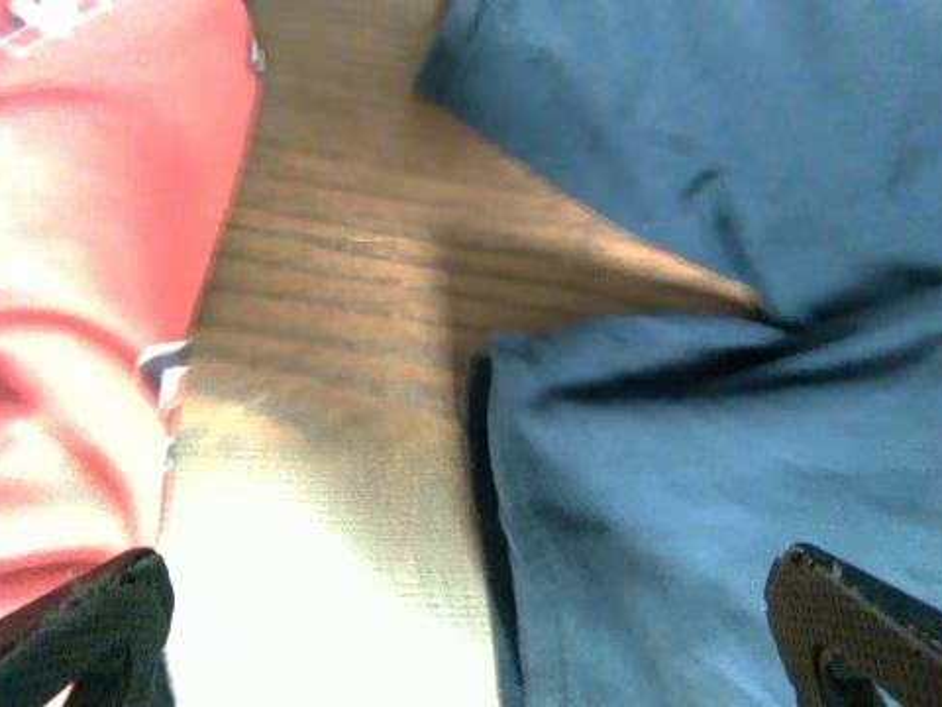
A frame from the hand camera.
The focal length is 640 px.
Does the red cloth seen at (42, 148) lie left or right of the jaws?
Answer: Left
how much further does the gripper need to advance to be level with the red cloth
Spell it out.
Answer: Eleven centimetres
